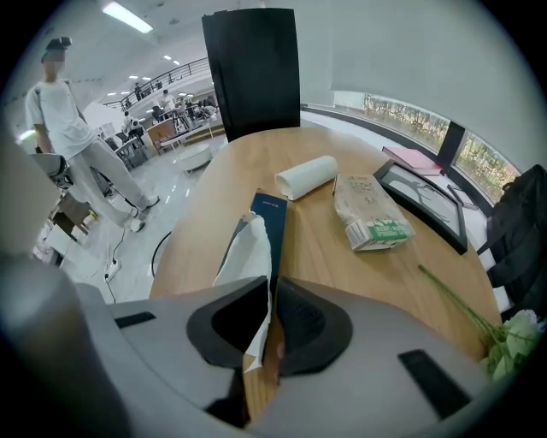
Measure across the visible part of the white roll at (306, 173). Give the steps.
Physical span ≈ 4.1 cm
Edges: (302, 164), (313, 189)
Span in the image = √((313 - 302)² + (189 - 164)²) = 27 px
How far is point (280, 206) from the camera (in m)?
0.148
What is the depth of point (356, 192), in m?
0.135
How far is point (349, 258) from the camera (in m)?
0.118
